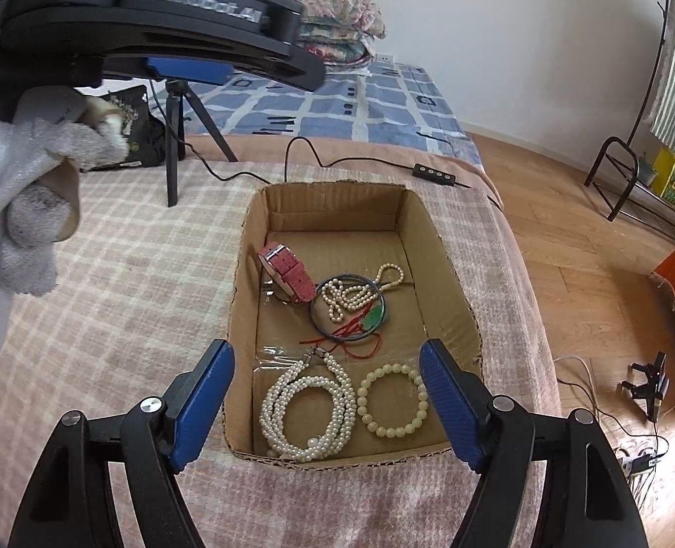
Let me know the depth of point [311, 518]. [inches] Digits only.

6.6

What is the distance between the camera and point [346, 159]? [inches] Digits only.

17.9

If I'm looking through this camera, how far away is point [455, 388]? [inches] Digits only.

3.4

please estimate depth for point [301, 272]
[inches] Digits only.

9.5

